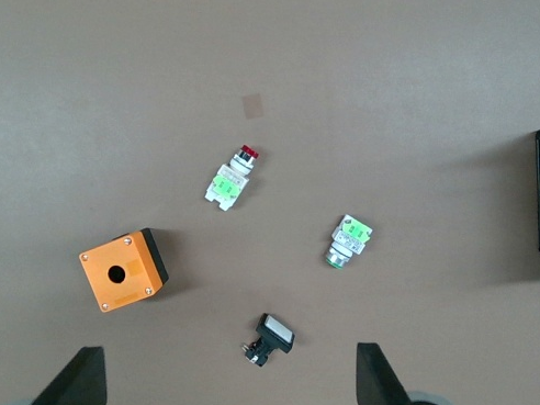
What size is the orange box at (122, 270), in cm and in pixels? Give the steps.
Physical size ≈ 8.8 cm
Edges: (90, 284), (159, 256)
Apparent size = √((159 − 90)² + (284 − 256)²) = 74 px
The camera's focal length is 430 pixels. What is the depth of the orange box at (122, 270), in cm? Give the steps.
Distance = focal length × physical size ÷ apparent size = 430 × 8.8 ÷ 74 = 51.1 cm
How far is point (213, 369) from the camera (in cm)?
57.2
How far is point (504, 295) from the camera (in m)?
0.540
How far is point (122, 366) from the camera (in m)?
0.579
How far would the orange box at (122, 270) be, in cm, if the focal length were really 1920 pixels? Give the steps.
Distance = focal length × physical size ÷ apparent size = 1920 × 8.8 ÷ 74 = 228.3 cm
